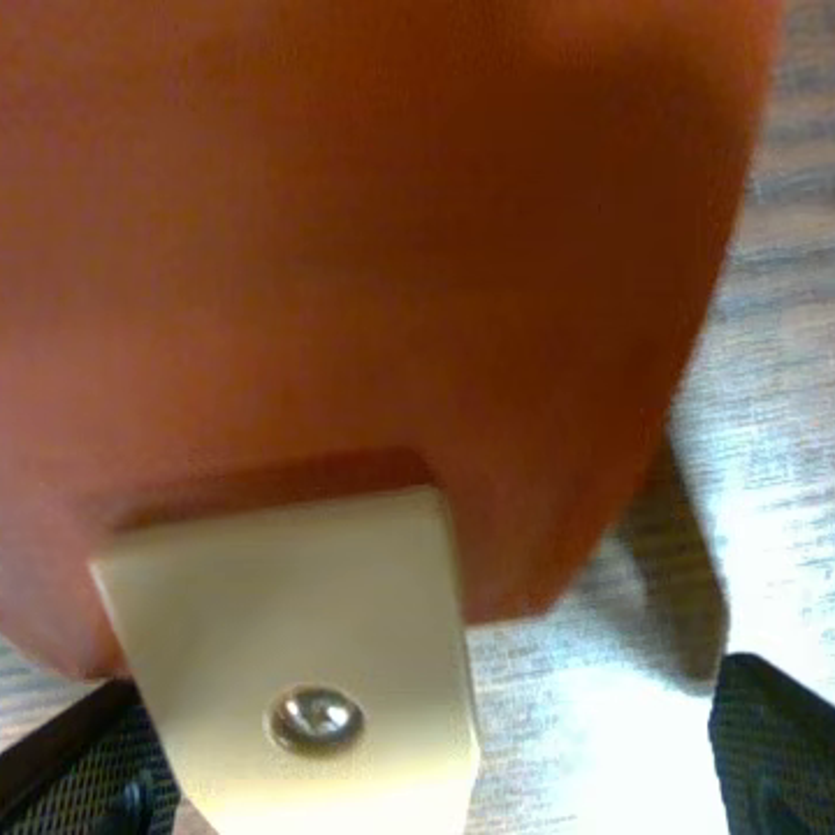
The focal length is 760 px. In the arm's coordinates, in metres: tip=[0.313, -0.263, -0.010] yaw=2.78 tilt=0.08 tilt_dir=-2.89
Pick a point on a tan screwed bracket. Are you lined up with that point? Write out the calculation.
Tan screwed bracket: at (286, 604)
Where the gripper would land: (439, 691)
Offset right in the image ≈ -0.016 m
Offset up in the image ≈ 0.024 m
Image right, in the arm's axes = (cos(yaw), sin(yaw)) = (cos(2.78), sin(2.78)) = (-0.935, 0.354)
Image up, in the arm's axes = (-sin(yaw), cos(yaw)) = (-0.354, -0.935)
Move = offset right · image right + offset up · image up = -0.016 · (-0.935, 0.354) + 0.024 · (-0.354, -0.935) = (0.006, -0.028) m
Goal = tip + move = (0.313, -0.263) + (0.006, -0.028) = (0.319, -0.291) m
Distance to move = √(0.006² + (-0.028)²) = 0.029 m
Lined up (within 0.02 m)? 0.029 ≥ 0.02, so no
